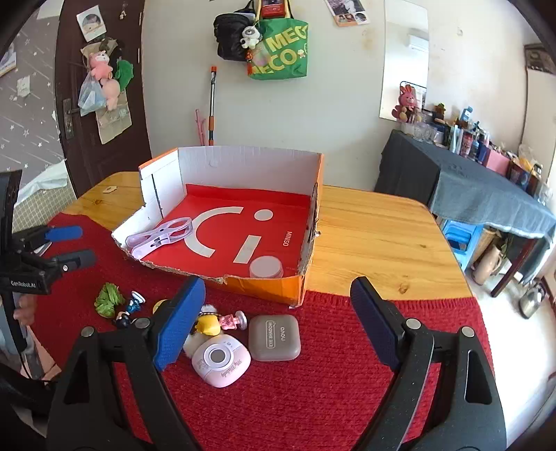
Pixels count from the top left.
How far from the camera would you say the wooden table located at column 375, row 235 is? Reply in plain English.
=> Measured from the camera, the wooden table located at column 375, row 235 is 13.5 in away.
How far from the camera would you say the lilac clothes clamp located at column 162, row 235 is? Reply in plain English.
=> Measured from the camera, the lilac clothes clamp located at column 162, row 235 is 11.4 in away.
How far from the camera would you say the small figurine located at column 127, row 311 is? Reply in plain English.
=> Measured from the camera, the small figurine located at column 127, row 311 is 7.5 in away.
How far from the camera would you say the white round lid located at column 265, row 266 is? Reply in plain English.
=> Measured from the camera, the white round lid located at column 265, row 266 is 9.9 in away.
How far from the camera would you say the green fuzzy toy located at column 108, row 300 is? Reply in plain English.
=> Measured from the camera, the green fuzzy toy located at column 108, row 300 is 7.5 in away.
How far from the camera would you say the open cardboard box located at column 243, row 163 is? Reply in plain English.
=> Measured from the camera, the open cardboard box located at column 243, row 163 is 14.8 in away.
